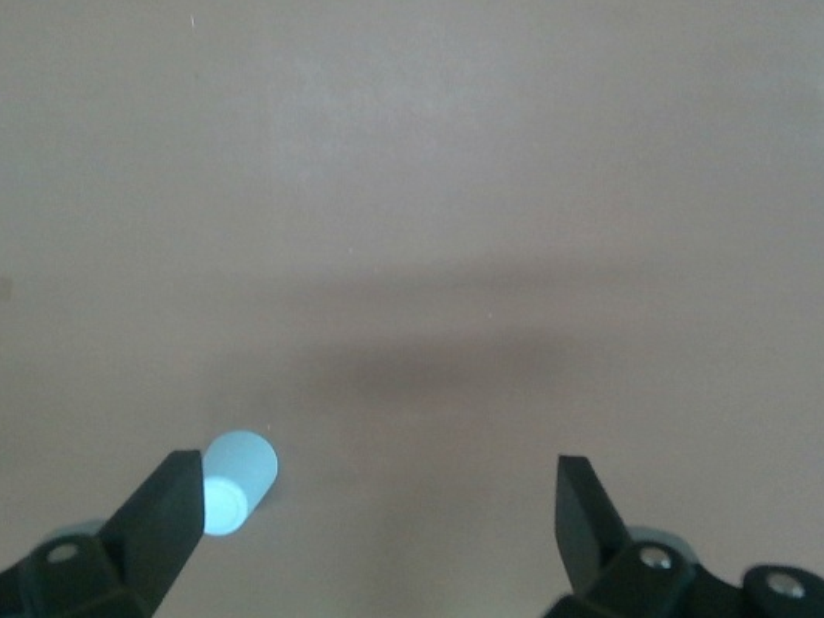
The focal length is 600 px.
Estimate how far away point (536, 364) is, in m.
0.615
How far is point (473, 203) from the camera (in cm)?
59.3
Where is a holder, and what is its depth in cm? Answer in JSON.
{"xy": [237, 482], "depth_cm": 53.8}
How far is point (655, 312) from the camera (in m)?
0.612
